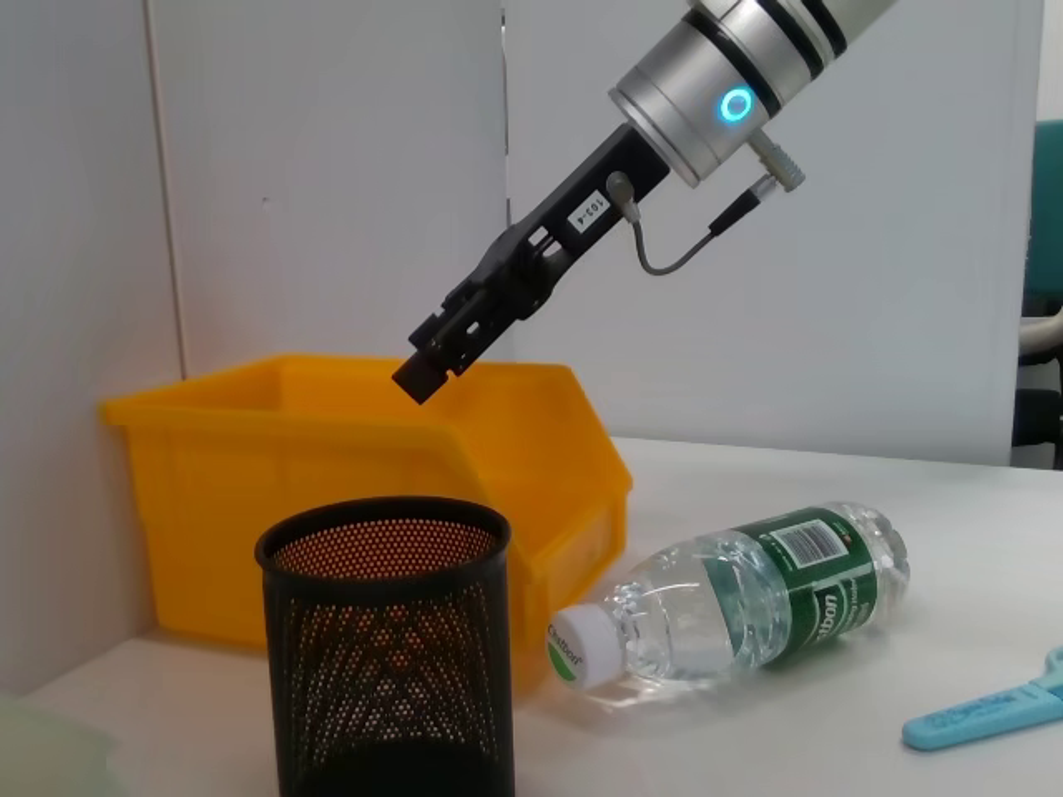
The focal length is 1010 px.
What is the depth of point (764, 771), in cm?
37.2
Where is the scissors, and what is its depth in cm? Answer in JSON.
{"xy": [1032, 704], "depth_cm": 39.2}
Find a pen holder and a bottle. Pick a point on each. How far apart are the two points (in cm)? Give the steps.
Pen holder: at (386, 588), depth ≈ 29.3 cm
Bottle: at (728, 601), depth ≈ 41.8 cm
Offset in the image plane ≈ 12.8 cm
Depth offset = 41.8 − 29.3 = 12.5 cm
Total distance = √(offset in the image plane² + depth offset²) = √(12.8² + 12.5²) = 17.9 cm
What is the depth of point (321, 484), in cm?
43.8
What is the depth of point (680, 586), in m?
0.418
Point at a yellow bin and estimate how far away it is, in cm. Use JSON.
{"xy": [238, 449], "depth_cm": 45.1}
